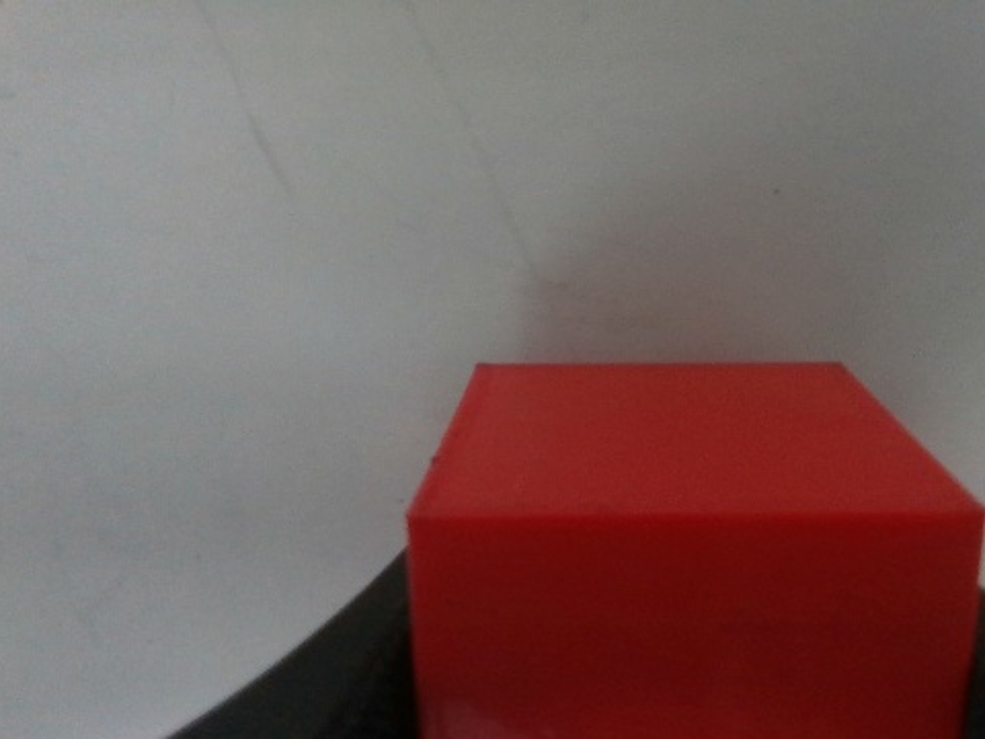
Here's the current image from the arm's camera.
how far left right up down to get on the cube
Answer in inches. Roughly 0.0 inches right and 1.2 inches up.
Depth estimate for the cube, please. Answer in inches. The camera is 3.1 inches from the cube.
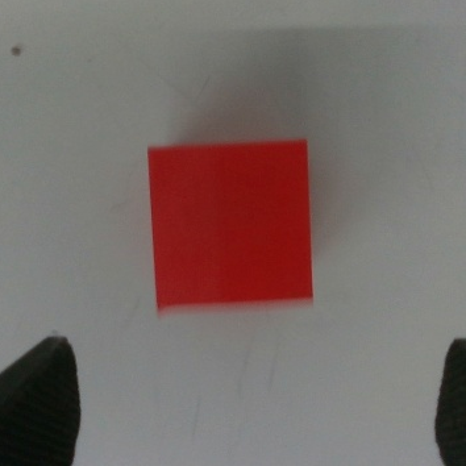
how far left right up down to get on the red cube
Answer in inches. Roughly 0.1 inches left and 0.5 inches up.
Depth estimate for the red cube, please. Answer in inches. The camera is 6.9 inches from the red cube.
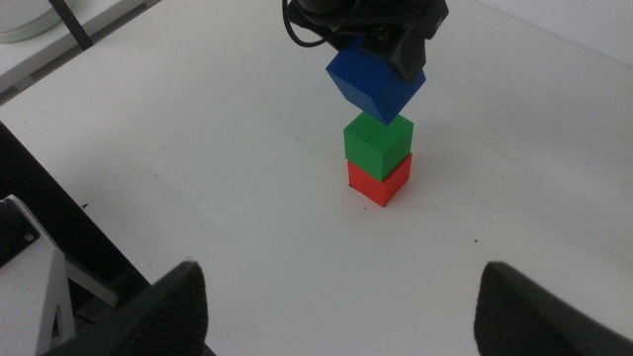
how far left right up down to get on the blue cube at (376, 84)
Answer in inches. Roughly 1.4 inches right and 1.1 inches up.
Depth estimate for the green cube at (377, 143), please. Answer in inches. The camera is 16.7 inches from the green cube at (377, 143).
